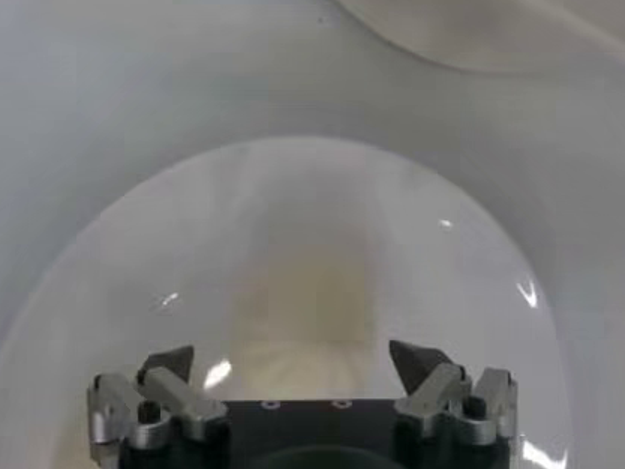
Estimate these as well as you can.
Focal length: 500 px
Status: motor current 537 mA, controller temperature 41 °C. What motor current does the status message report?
The motor current is reported as 537 mA.
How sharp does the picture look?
Soft and somewhat blurry
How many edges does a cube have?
A cube has twelve edges.
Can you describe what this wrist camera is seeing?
A dark gripper with two metallic jaws is held over a shiny, round white object that looks like a plate or shallow dish. It rests on a pale grey-white surface, and part of another pale, rounded object shows at the top right.
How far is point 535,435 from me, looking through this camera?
around 29.9 cm
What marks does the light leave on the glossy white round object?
It leaves several small, bright white highlights on the shiny surface.
